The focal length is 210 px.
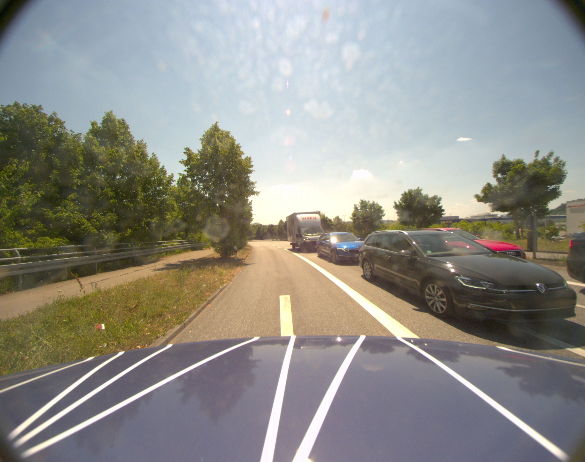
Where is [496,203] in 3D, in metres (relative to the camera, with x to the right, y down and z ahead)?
(19.40, -2.83, 19.61)

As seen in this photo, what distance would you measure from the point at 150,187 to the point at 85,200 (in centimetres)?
340

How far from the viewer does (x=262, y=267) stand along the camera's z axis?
10.4 metres

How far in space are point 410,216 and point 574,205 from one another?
88586 mm

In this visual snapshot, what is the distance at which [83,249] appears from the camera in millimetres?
8119

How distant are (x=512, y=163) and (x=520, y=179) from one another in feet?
6.19

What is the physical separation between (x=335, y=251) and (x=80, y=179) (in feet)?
39.9

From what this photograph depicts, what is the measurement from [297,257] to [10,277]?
11.3 meters

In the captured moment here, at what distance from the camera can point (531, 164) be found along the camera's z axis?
1891 centimetres

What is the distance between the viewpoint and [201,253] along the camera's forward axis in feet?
60.7

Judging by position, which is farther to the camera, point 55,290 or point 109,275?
point 109,275

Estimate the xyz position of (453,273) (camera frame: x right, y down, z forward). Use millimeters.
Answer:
(2624, 662, 3368)

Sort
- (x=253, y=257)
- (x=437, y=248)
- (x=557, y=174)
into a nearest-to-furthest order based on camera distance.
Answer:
(x=437, y=248), (x=253, y=257), (x=557, y=174)

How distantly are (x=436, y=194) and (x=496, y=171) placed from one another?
1287 centimetres

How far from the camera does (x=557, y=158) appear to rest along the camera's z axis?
18068 millimetres

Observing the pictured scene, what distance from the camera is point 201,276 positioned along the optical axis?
7.73m

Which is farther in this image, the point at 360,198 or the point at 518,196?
the point at 360,198

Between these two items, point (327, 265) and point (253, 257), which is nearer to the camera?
point (327, 265)

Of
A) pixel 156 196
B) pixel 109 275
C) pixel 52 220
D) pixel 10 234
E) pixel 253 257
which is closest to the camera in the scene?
pixel 10 234

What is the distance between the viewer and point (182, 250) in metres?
18.7

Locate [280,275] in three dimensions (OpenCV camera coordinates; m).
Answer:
(-0.52, 1.67, 8.20)

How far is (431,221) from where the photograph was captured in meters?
32.9

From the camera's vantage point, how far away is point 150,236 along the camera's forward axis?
40.9 ft
